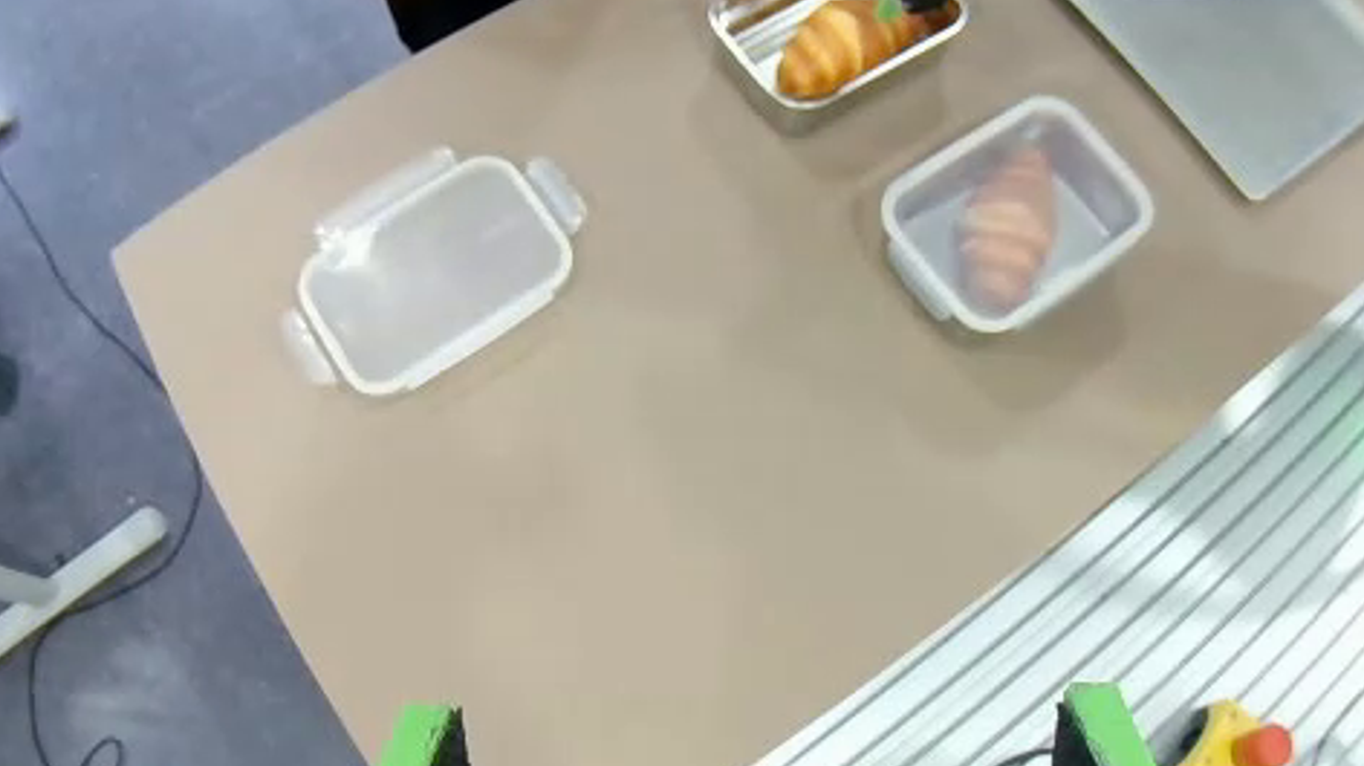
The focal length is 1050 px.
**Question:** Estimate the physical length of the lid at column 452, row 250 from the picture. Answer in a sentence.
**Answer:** It's 9.1 inches long.

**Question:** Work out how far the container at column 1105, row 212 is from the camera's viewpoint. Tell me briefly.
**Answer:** Close to 30.5 inches.

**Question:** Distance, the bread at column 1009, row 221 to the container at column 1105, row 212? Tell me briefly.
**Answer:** Straight line: 3.8 inches.

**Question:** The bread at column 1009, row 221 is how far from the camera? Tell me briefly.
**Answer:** Roughly 29.1 inches.

